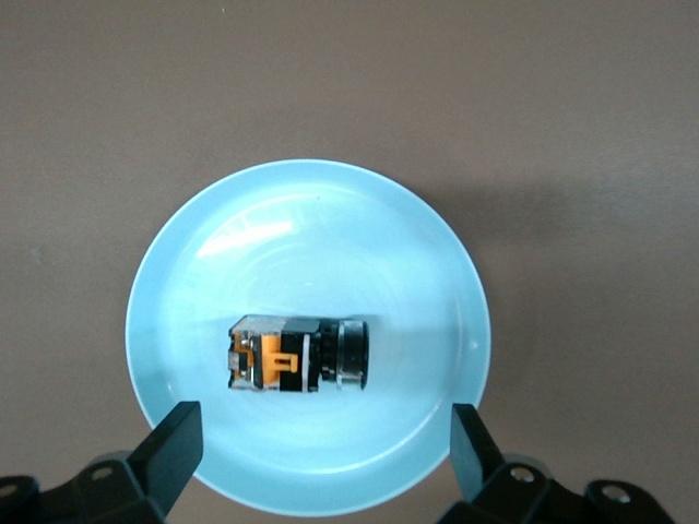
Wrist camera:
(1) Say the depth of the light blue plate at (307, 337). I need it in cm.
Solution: 19.9 cm
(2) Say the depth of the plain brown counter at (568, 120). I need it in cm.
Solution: 22.1 cm
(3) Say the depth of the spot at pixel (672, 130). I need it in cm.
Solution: 22.1 cm
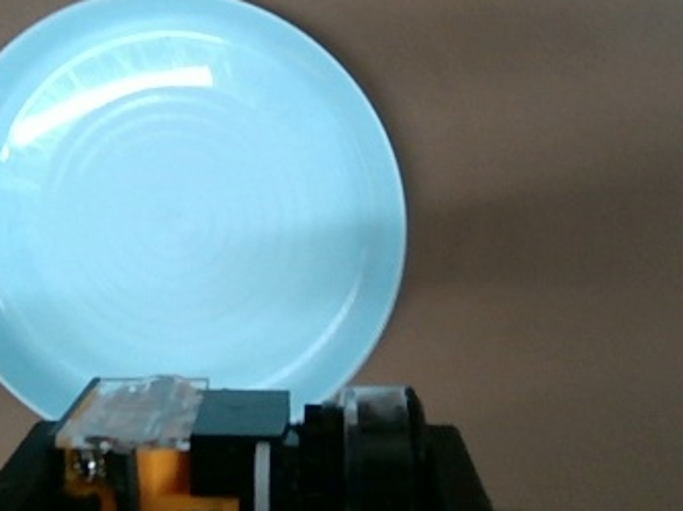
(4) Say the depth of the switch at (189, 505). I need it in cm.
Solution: 13.9 cm
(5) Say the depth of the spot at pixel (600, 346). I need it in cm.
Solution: 34.1 cm
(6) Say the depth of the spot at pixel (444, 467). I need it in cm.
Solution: 14.3 cm
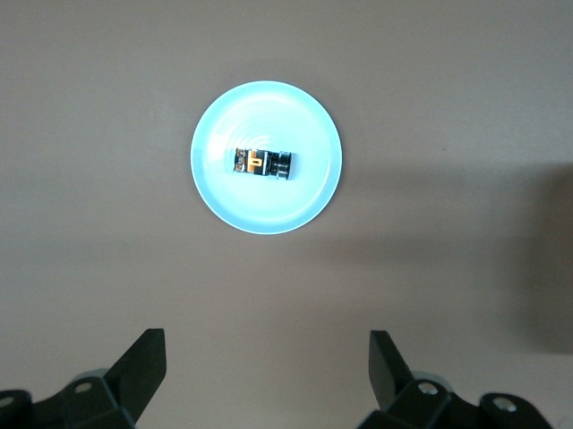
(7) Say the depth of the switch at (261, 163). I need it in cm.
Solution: 40.7 cm
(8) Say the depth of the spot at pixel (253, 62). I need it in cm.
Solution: 42.2 cm
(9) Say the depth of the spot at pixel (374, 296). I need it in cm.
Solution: 46.4 cm
